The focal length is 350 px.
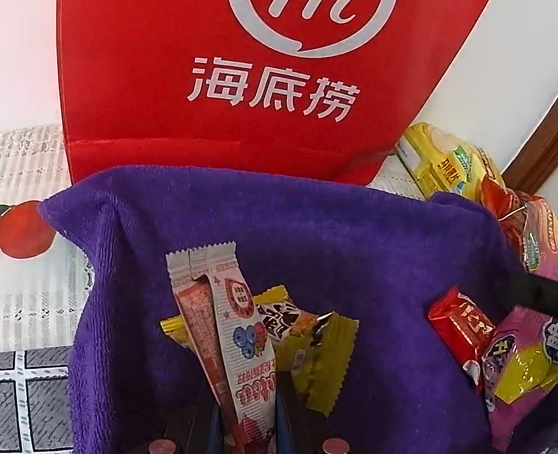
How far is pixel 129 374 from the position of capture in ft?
0.39

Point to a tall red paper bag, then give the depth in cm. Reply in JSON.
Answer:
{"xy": [252, 44], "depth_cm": 15.3}

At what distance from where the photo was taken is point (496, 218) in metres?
0.30

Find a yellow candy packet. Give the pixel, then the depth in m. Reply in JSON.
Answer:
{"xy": [320, 353], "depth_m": 0.111}

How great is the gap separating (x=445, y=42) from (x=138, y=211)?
0.21m

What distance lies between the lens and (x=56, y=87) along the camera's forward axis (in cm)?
22.5

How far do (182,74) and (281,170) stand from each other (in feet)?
0.31

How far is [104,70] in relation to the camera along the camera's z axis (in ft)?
0.46

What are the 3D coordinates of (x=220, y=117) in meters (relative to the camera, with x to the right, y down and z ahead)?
(-0.031, -0.062, 0.184)

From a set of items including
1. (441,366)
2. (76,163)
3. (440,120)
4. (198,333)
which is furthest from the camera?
(440,120)

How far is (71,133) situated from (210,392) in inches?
6.01

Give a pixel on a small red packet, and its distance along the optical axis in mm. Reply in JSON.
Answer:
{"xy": [462, 329], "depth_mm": 203}

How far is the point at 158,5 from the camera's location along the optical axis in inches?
4.84

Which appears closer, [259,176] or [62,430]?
[62,430]

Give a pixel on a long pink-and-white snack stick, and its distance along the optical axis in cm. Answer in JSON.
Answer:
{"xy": [235, 342], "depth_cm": 9.4}

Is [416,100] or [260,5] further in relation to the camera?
[416,100]

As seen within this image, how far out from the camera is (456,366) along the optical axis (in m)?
0.20

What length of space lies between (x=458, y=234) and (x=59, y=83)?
1.019ft

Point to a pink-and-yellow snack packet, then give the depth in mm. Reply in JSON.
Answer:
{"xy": [525, 353], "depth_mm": 164}

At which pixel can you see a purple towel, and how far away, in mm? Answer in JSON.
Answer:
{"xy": [308, 231], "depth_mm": 225}

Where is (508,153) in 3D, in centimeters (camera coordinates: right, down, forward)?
(42.6, -15.8, 53.1)

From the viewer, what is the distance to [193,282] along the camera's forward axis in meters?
0.10

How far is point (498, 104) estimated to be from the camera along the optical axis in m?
0.42
